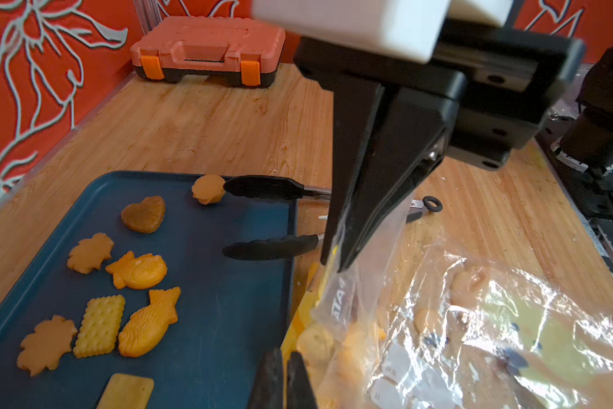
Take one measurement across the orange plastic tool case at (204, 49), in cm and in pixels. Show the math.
True size ≈ 27.7 cm
Endpoints: (132, 45), (280, 54)
Size in pixels = √((280 − 132)² + (54 − 45)²) = 148 px
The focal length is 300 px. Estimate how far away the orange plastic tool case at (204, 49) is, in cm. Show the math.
Depth = focal length × true size ÷ size in pixels = 300 × 27.7 ÷ 148 = 56.1 cm
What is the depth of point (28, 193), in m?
0.391
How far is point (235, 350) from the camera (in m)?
0.255
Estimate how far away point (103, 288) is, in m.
0.294
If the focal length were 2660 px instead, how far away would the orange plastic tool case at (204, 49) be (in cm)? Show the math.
Depth = focal length × true size ÷ size in pixels = 2660 × 27.7 ÷ 148 = 497.9 cm
